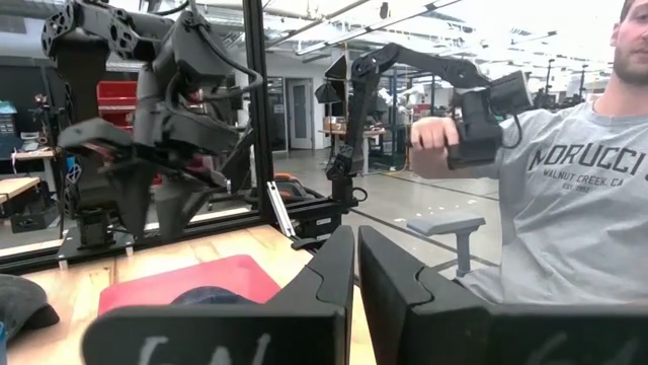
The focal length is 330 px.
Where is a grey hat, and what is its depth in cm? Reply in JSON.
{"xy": [27, 313], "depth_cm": 40.7}
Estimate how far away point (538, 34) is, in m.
4.812
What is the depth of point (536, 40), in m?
4.831
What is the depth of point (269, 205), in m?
0.818
